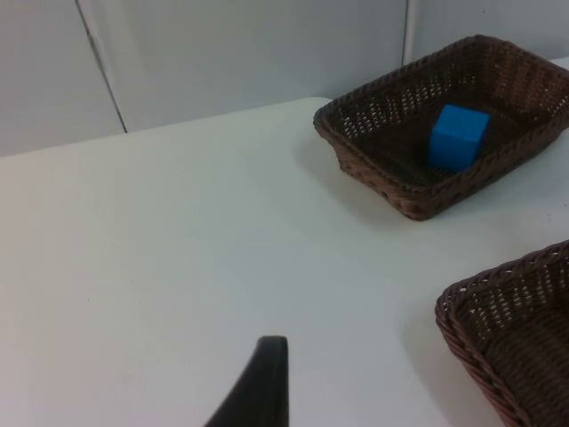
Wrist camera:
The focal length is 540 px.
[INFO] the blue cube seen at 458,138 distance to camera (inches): 23
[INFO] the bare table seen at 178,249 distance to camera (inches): 24
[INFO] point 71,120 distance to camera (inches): 28
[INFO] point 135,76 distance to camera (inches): 27
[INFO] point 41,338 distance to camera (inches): 21
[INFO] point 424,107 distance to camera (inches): 28
